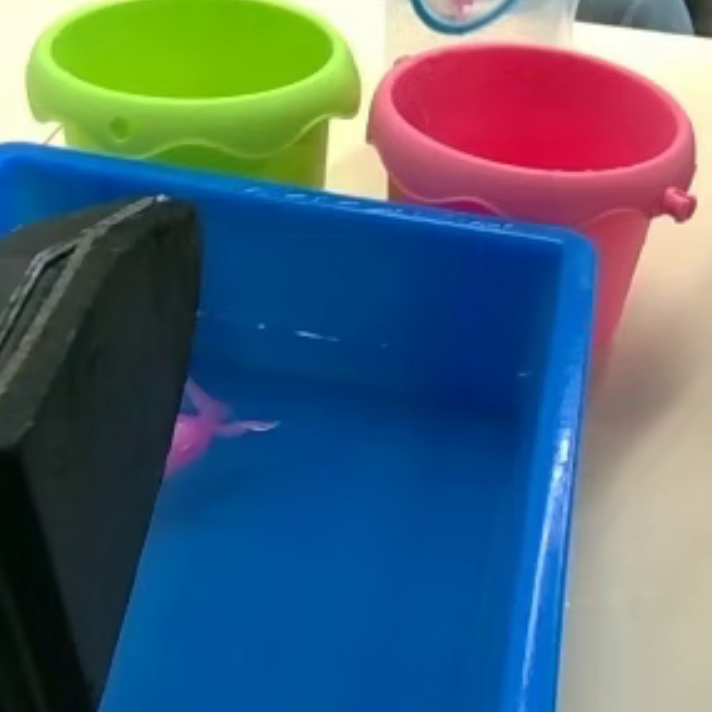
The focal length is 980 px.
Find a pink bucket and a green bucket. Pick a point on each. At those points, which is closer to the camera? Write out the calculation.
Pink bucket: at (548, 135), depth ≈ 37.8 cm
Green bucket: at (270, 95), depth ≈ 32.2 cm
Depths: 32.2 < 37.8
Answer: green bucket
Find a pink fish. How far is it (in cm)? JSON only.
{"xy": [210, 421], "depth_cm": 30.6}
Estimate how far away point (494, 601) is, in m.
0.258
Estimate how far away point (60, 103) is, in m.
0.320
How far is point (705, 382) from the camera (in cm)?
35.7
